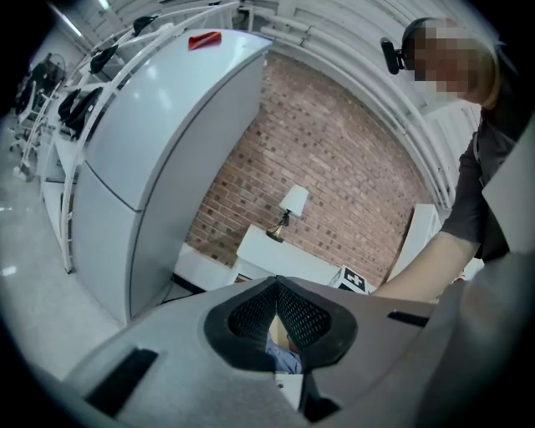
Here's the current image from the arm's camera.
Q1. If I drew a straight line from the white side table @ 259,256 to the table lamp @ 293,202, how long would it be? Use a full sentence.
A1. From the white side table @ 259,256 to the table lamp @ 293,202 it is 18.3 inches.

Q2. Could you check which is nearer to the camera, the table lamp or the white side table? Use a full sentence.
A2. Of the table lamp and the white side table, the one in front from the camera's view is the white side table.

